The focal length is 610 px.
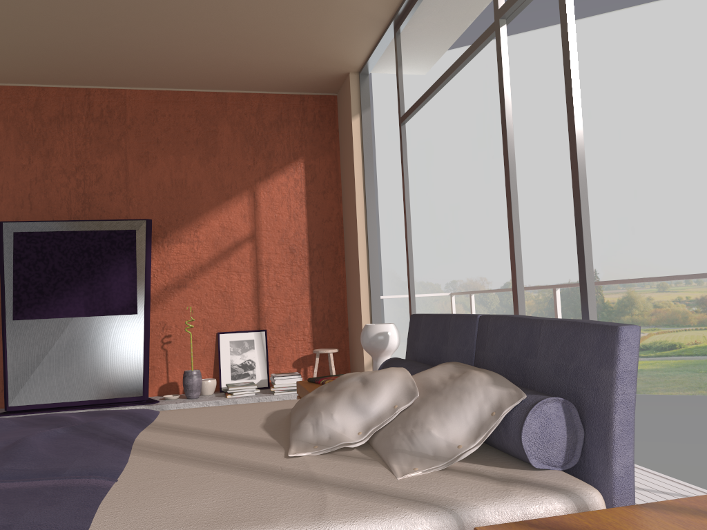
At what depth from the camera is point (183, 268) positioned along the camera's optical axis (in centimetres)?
574

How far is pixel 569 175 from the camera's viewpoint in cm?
2093

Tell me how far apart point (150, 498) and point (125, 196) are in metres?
4.63

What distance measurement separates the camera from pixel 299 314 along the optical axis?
5957 millimetres

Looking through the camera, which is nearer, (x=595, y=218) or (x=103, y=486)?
(x=103, y=486)

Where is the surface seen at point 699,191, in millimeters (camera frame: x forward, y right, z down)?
(19181, 10847, -2304)

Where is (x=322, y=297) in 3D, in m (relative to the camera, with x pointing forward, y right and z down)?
(6.02, -0.31, 0.32)

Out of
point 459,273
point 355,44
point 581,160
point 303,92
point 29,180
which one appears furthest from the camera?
point 459,273

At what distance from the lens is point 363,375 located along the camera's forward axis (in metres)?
2.15

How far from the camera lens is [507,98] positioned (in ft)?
9.72

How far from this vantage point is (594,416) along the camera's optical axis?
62.5 inches

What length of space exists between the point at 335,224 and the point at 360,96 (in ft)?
4.15

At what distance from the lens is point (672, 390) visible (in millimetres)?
19316

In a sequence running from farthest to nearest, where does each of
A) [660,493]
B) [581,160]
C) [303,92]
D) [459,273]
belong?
[459,273] → [303,92] → [660,493] → [581,160]

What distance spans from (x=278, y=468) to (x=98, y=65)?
460cm

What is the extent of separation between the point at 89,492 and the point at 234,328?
14.0ft

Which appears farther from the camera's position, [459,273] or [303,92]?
[459,273]

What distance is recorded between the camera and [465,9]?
4535 millimetres

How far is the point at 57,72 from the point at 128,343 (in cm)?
243

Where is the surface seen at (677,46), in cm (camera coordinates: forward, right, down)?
(1960, 1037, -699)

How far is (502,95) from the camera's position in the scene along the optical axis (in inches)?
117

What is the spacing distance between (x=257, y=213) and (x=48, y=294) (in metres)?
1.96

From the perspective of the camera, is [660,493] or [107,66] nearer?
[660,493]
